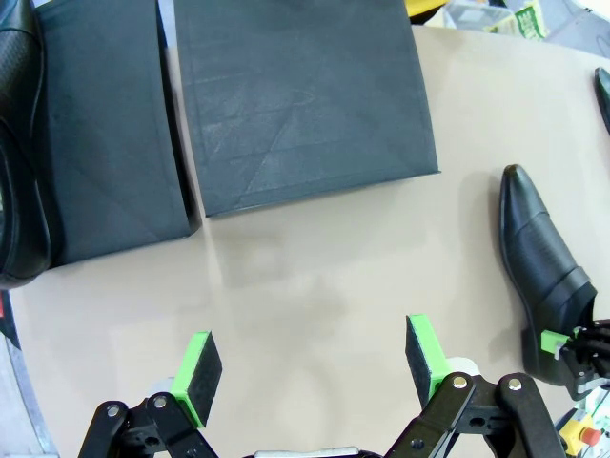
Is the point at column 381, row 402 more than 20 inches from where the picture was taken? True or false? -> false
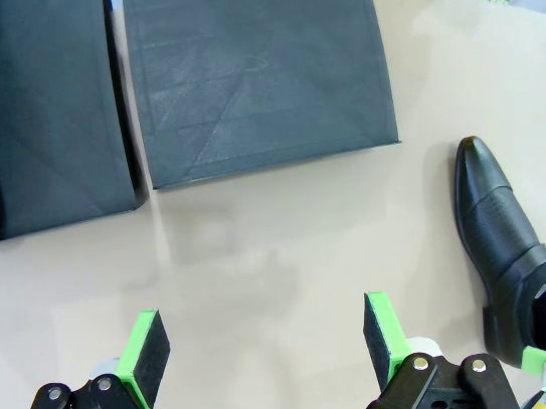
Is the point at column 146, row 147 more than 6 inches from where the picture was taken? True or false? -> true
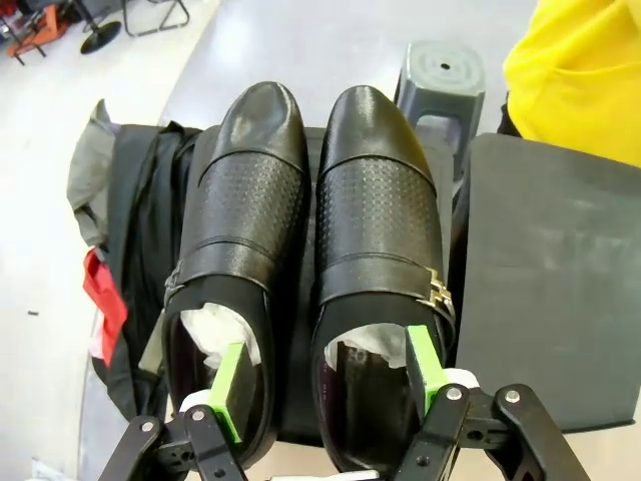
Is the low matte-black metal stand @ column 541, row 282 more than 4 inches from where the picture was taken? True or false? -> true
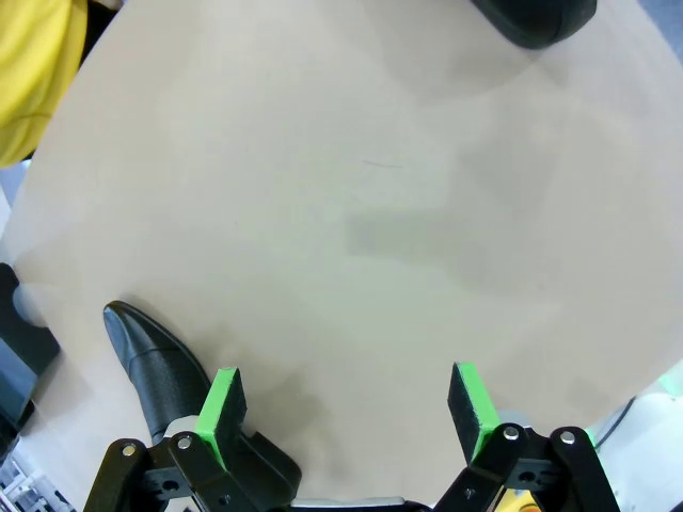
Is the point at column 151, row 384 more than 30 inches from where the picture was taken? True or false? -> false
